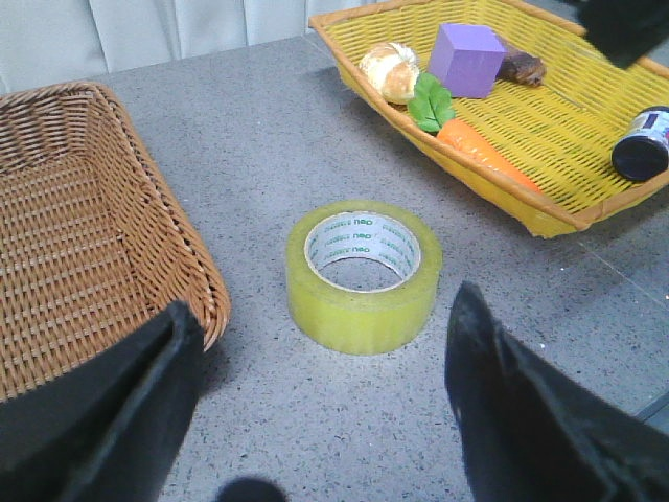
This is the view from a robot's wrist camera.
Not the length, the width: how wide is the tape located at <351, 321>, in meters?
Close to 0.101 m.
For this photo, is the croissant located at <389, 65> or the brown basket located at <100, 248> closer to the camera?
The brown basket sits closer.
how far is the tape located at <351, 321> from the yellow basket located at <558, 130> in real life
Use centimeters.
roughly 36.7 cm
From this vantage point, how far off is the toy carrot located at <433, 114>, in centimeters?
It's 51.5 cm away.
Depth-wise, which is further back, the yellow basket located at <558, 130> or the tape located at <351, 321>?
The yellow basket is the farther one.
